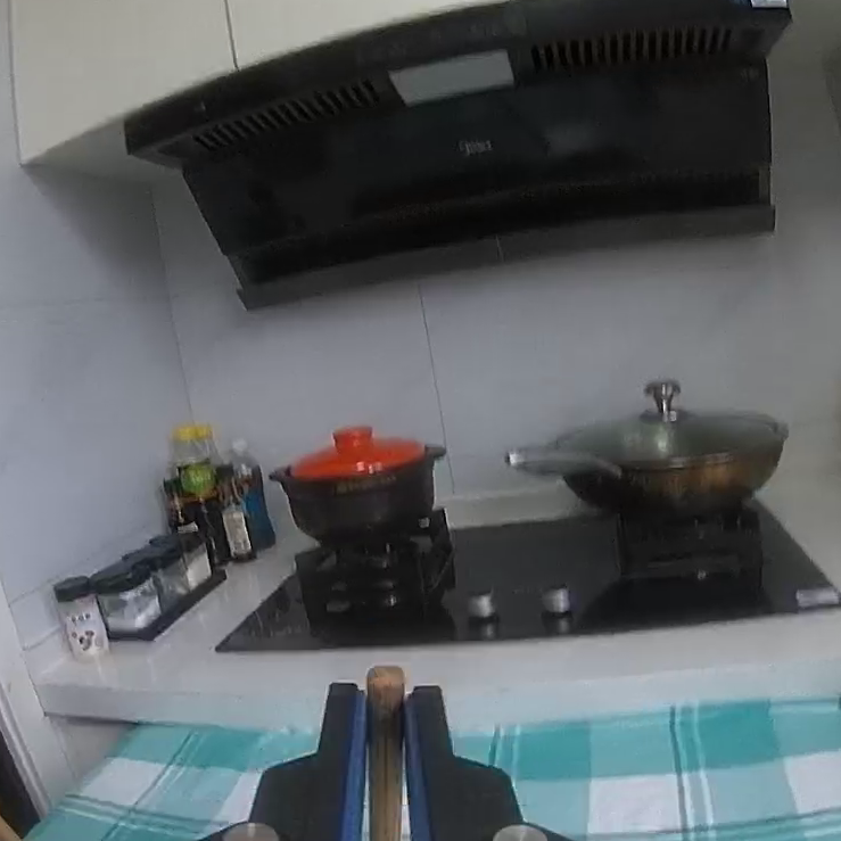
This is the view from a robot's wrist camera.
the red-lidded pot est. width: 206 millimetres
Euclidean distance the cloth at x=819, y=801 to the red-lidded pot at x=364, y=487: 643 millimetres
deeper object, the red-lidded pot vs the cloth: The red-lidded pot
